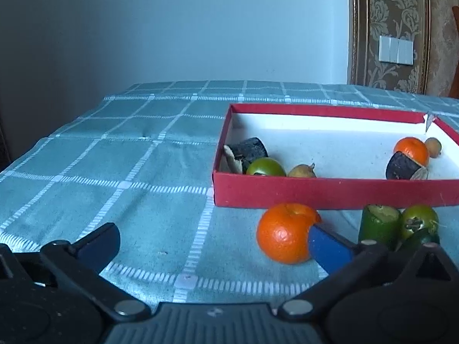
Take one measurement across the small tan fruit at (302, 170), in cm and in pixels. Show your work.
True span ≈ 2.1 cm
Endpoints: (289, 170), (314, 170)
Span in the image = 314 - 289 = 25 px
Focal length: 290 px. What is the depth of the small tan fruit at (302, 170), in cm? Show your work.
Distance from the camera = focal length × true span / span in the image = 290 × 2.1 / 25 = 24.4 cm
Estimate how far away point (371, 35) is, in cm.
78.7
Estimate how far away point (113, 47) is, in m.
0.81
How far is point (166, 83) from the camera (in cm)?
70.7
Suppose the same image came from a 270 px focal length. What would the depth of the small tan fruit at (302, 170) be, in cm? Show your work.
Distance from the camera = focal length × true span / span in the image = 270 × 2.1 / 25 = 22.7 cm
